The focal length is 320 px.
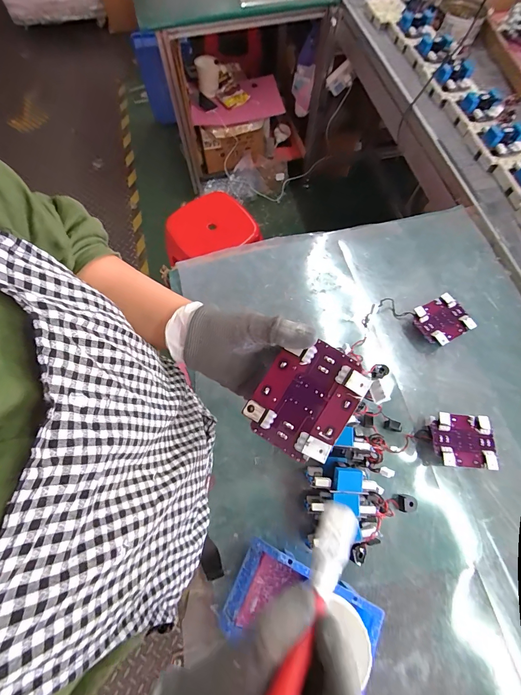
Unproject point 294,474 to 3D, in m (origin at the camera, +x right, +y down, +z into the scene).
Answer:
(0.054, 0.204, 0.512)

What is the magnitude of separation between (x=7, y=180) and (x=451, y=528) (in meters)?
0.68

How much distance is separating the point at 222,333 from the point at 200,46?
2179mm

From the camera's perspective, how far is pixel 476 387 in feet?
1.89

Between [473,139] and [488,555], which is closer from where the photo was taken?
[488,555]

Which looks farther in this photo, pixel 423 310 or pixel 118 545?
pixel 423 310

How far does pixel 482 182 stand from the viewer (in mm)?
758

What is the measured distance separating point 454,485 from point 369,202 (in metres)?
1.68

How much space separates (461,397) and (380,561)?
12.06 inches

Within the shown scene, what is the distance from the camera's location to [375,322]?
62.5cm

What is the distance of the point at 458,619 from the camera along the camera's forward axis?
17.29 inches

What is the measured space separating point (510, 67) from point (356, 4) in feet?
1.89

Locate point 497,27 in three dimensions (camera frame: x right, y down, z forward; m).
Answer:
(0.730, -0.984, 0.981)

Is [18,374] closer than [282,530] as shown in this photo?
Yes

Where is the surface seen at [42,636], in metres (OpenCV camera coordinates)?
(-0.099, 0.131, 0.145)

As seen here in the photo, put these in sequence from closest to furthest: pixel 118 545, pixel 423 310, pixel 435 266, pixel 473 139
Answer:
pixel 118 545 → pixel 423 310 → pixel 435 266 → pixel 473 139

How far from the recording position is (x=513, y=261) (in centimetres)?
67.9

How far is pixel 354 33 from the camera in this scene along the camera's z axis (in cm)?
107.9

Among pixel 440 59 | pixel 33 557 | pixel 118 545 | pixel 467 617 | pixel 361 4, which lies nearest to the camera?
pixel 33 557

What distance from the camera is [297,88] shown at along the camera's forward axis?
5.196 feet

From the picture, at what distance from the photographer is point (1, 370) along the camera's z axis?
0.513 feet

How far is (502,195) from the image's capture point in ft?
2.43

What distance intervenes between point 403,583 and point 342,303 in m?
0.47
